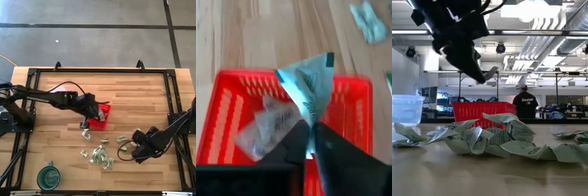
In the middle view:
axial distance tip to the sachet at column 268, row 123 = 0.078 metres
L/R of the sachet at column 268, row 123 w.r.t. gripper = Left
